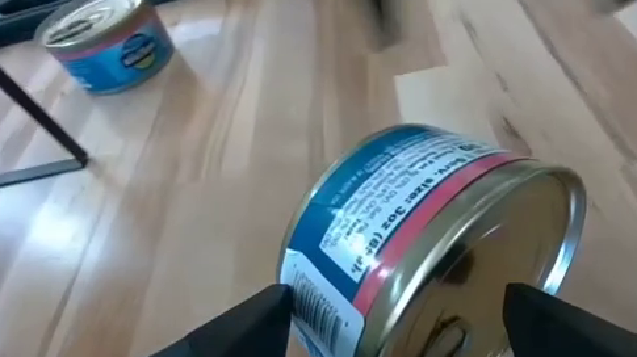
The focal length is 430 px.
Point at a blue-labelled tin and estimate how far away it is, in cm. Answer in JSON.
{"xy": [103, 34], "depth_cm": 29.1}
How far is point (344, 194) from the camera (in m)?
0.10
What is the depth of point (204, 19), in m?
0.36
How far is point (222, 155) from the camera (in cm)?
24.8
